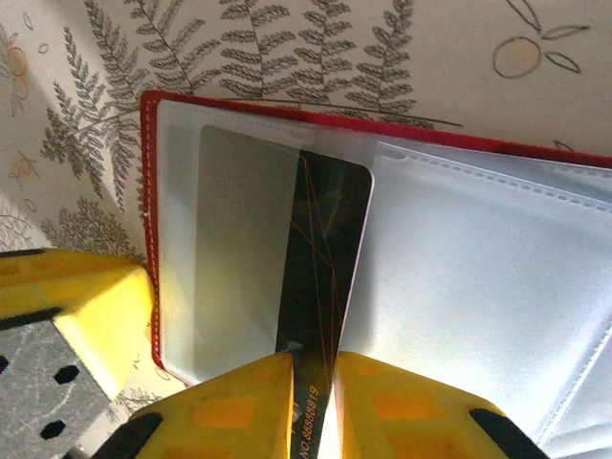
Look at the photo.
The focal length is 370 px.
**Question:** For the log: distance between the dark credit card at (x=325, y=240) and pixel (x=490, y=65) (centimeters)?
**Answer:** 5.1 centimeters

**Question:** Estimate how far from the lens pixel (x=380, y=382) is. (in centimeters)
**Answer:** 7.3 centimeters

**Question:** Which of these is closer to the viewer: the dark credit card at (x=325, y=240) or pixel (x=199, y=358)?
**Answer:** the dark credit card at (x=325, y=240)

**Question:** Looking at this photo, what's the depth of pixel (x=490, y=65) (centimeters)?
**Answer:** 7.7 centimeters

**Question:** Tell me the distance from the viewpoint to pixel (x=324, y=177). (in centimeters)
**Answer:** 8.5 centimeters

**Question:** How long would a straight line from pixel (x=474, y=72) to pixel (x=242, y=284) be (centimeters)?
**Answer:** 7.8 centimeters

